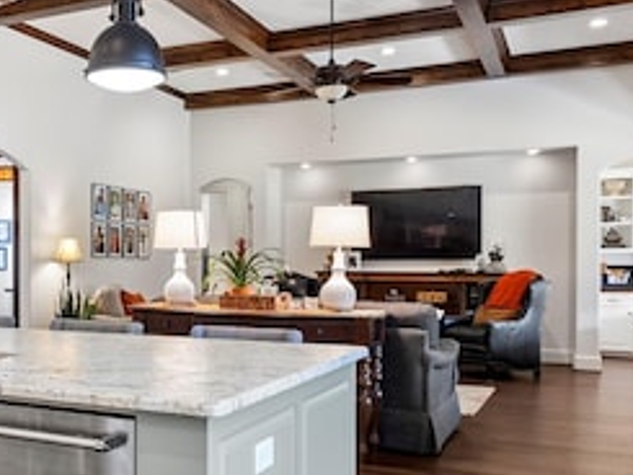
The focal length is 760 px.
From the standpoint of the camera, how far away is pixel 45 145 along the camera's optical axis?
6.95m

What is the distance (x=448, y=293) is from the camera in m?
9.03

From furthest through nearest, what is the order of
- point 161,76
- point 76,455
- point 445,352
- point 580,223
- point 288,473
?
1. point 580,223
2. point 445,352
3. point 161,76
4. point 288,473
5. point 76,455

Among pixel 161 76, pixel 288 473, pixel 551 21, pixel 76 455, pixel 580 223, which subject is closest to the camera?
pixel 76 455

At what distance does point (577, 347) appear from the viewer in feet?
28.2

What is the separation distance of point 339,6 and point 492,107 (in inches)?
118

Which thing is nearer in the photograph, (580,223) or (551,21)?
(551,21)

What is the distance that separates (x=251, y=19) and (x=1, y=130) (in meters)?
2.35

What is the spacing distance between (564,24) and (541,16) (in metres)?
0.79

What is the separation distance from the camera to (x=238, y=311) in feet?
16.5

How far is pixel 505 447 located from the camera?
4.98 m

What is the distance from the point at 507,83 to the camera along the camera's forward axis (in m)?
8.73

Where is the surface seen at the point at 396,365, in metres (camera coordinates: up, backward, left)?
(-0.78, -4.71, -0.44)

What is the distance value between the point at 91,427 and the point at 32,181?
560 centimetres

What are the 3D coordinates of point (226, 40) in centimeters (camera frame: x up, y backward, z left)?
(169, -663, 82)

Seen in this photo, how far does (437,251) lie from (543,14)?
3.65 meters

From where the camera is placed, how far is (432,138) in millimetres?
8920

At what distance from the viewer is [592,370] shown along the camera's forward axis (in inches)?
332

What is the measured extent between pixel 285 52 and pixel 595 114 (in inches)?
133

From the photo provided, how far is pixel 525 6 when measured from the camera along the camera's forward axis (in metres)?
6.46

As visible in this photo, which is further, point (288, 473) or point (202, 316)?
point (202, 316)

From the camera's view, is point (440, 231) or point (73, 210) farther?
point (440, 231)

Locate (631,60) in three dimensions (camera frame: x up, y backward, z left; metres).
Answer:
(1.67, -8.15, -2.91)
